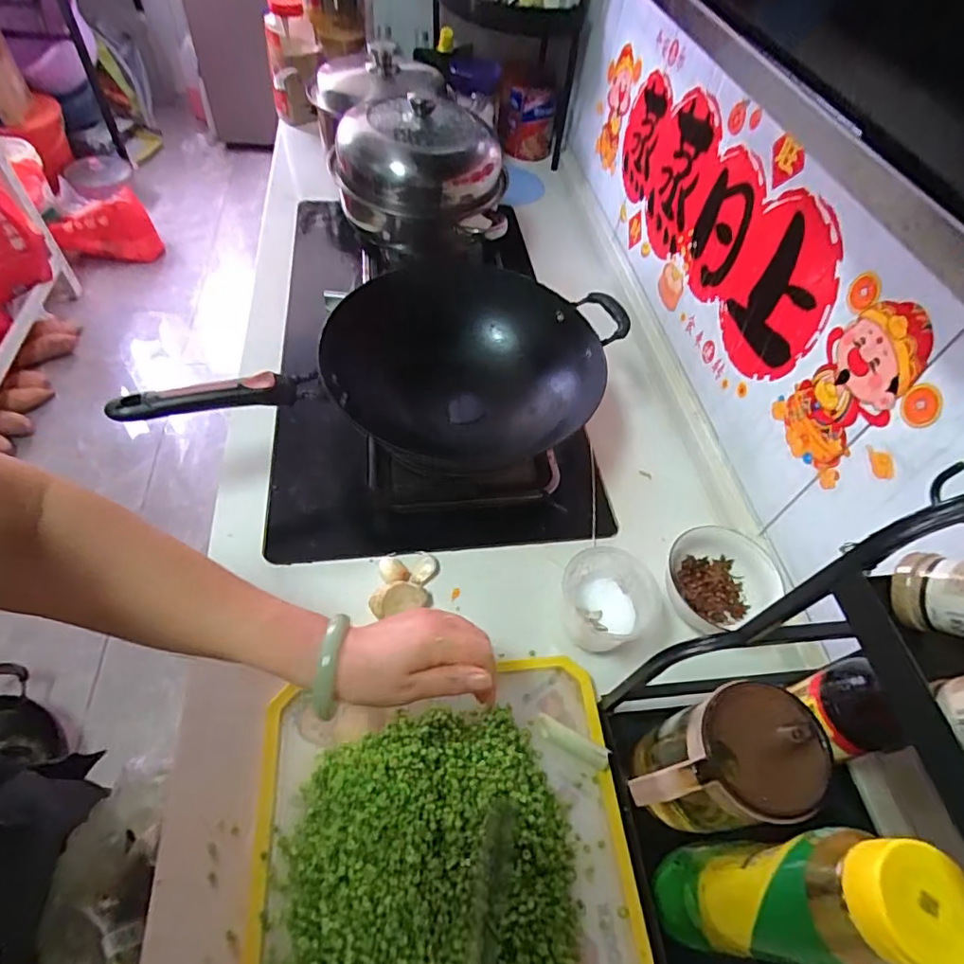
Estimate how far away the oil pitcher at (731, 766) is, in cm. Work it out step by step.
Edges: (632, 759), (834, 760)
Physical span ≈ 15.4 cm
Span in pixels = √((834 - 632)² + (760 - 759)²) = 202 px
Focal length ≈ 540 px
Distance from the camera = focal length · physical span / span in pixels = 540 · 15.4 / 202 = 41.2 cm
